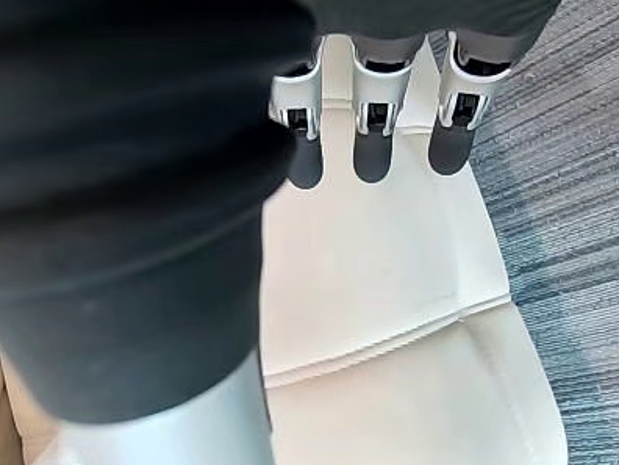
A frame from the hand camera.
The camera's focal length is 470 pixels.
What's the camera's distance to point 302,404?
Around 31.8 centimetres
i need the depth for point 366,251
Around 34.9 centimetres
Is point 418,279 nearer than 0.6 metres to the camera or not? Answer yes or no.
Yes
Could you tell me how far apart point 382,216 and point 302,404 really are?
Around 15.2 centimetres
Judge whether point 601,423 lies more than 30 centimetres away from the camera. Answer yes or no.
Yes
